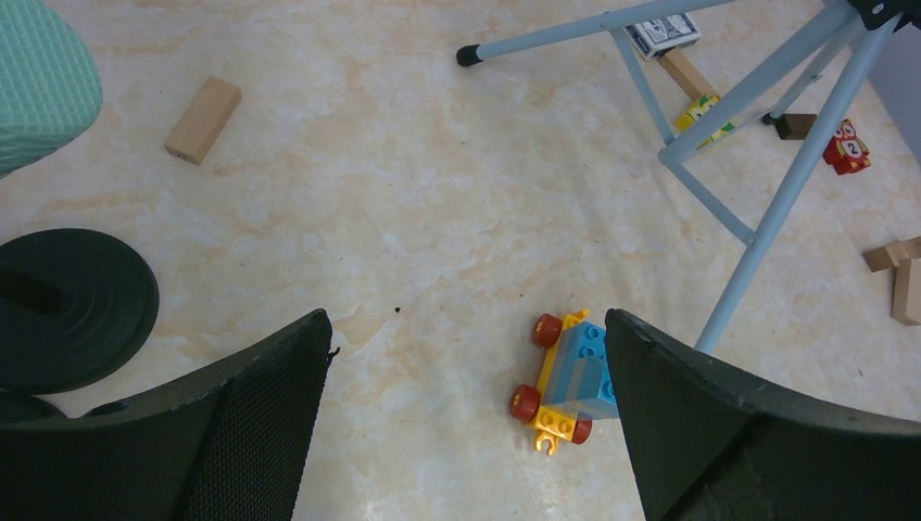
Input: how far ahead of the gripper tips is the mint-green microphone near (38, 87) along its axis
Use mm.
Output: 20 mm
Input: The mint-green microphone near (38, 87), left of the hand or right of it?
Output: left
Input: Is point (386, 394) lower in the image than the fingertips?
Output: yes
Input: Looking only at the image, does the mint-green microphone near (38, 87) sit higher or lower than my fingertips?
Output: higher
